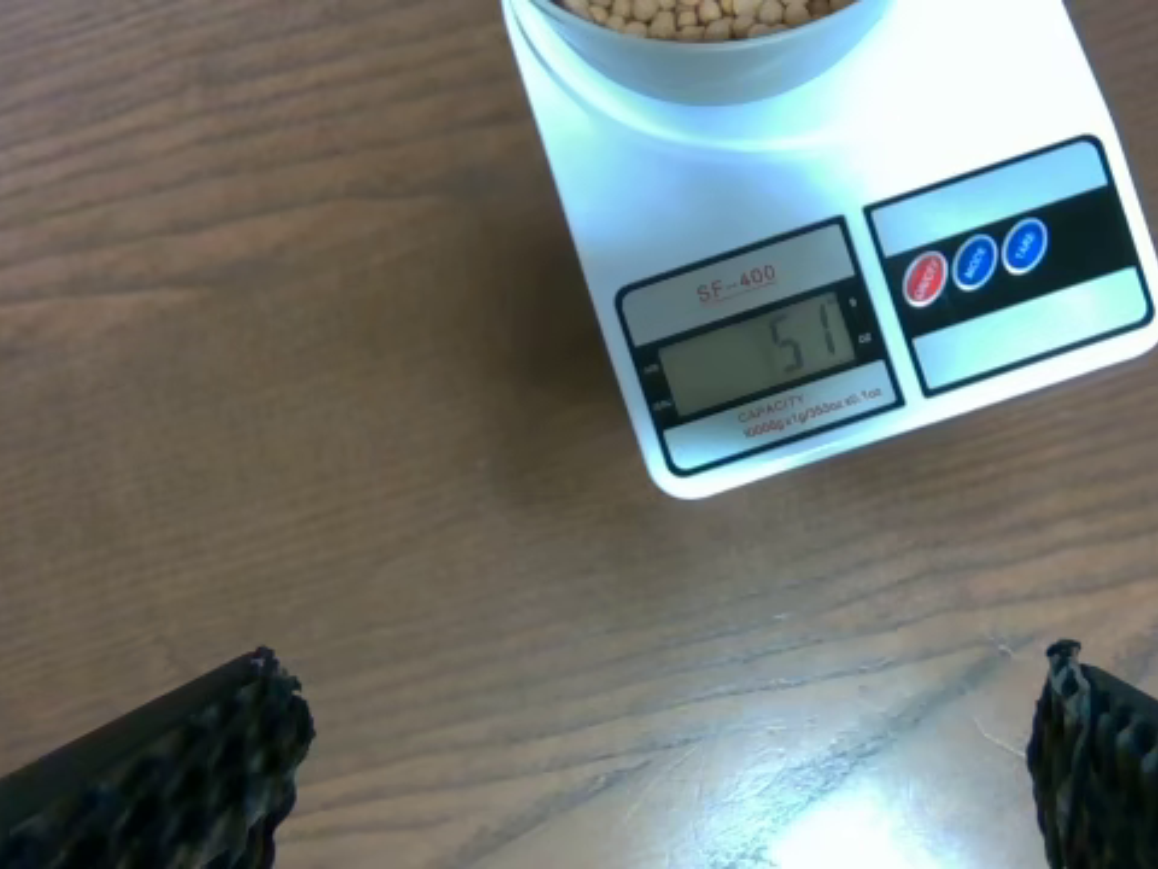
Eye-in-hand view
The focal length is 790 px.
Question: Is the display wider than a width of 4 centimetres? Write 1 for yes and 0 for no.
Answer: 0

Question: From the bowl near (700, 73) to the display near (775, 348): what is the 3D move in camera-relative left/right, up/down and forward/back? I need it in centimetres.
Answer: right: 2.2, down: 6.1, forward: 3.3

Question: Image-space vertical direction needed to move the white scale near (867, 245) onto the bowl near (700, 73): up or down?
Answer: up

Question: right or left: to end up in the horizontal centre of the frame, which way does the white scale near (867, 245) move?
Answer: left

